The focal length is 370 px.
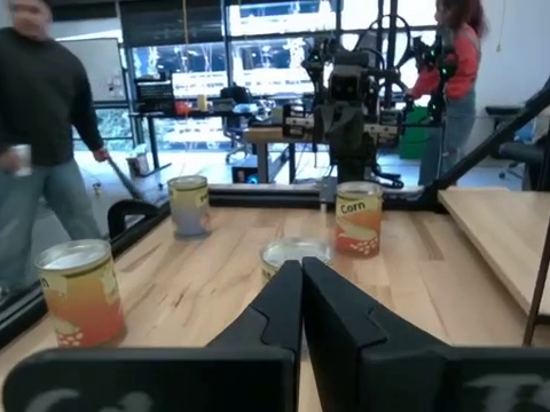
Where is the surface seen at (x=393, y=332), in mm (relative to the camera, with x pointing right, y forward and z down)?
(20, 64, 22)

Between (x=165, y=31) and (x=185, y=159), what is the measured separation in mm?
1492

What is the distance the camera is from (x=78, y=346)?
351 millimetres

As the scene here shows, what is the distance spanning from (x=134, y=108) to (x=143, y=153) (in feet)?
1.669

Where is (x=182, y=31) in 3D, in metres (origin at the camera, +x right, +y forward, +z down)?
(-1.063, 4.232, -2.007)

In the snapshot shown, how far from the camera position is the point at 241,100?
3845 millimetres

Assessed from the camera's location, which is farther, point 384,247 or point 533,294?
point 384,247

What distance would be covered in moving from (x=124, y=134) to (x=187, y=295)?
4507mm

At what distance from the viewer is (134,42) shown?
4321 mm

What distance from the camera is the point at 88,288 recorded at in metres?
0.338

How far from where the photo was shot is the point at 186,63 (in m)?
4.194

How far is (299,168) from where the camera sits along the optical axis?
3252 millimetres

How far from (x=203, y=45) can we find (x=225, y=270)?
13.537 ft

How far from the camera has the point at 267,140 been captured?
2.025 m

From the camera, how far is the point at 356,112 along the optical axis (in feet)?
1.785

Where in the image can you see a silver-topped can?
(295,251)

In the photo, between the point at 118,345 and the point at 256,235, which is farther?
the point at 256,235

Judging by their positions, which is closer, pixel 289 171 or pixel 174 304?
pixel 174 304
